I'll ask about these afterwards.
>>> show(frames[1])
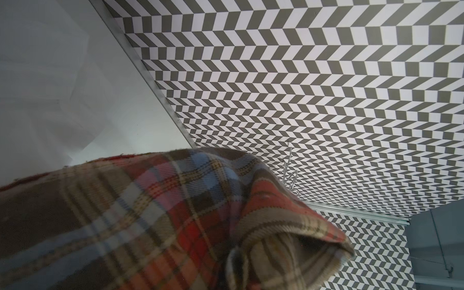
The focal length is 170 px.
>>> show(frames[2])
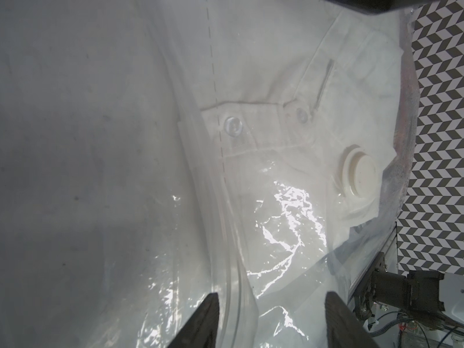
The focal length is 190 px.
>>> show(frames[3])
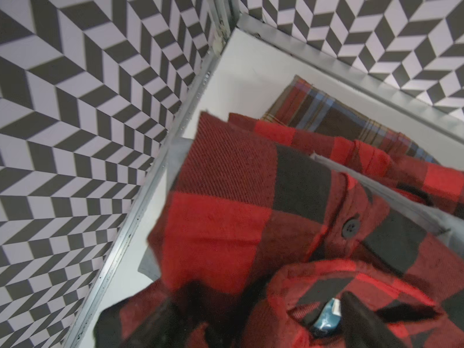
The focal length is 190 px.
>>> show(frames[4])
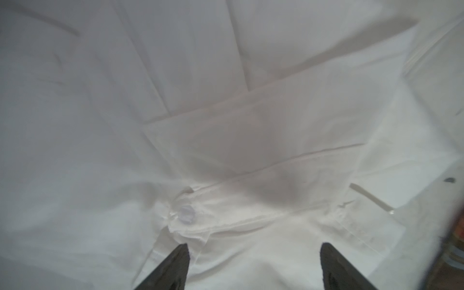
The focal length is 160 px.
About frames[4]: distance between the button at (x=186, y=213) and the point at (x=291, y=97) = 0.110 meters.
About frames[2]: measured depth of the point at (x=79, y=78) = 0.098 meters.
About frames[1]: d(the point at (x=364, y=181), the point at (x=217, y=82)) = 0.612 meters.
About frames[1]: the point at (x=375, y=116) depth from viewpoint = 0.374 meters.
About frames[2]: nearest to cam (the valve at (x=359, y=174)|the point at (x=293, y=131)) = The point at (x=293, y=131).
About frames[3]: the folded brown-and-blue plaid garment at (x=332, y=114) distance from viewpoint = 0.259 meters.
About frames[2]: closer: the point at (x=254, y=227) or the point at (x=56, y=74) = The point at (x=56, y=74).
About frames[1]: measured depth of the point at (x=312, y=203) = 0.909 meters.
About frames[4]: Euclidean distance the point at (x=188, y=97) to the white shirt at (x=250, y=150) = 0.053 meters.
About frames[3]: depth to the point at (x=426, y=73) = 0.229 meters.
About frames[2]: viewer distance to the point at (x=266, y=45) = 0.142 meters.
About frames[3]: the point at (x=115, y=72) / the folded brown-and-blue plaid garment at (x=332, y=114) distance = 0.271 meters.
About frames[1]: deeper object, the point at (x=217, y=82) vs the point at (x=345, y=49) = The point at (x=217, y=82).
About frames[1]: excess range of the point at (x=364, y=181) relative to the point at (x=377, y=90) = 0.297 meters.
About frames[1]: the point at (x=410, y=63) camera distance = 0.271 meters.
